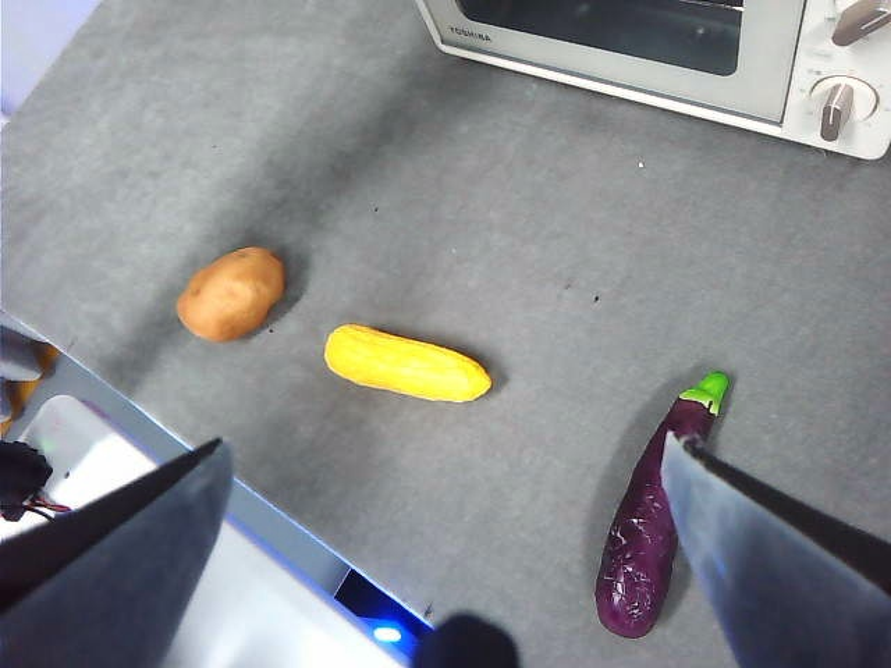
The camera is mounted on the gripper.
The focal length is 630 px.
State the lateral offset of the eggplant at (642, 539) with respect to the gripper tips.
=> 0.109 m right, more or less.
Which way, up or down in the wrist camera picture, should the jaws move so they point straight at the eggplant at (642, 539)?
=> In the picture, down.
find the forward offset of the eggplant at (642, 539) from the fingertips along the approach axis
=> It's 0.197 m.
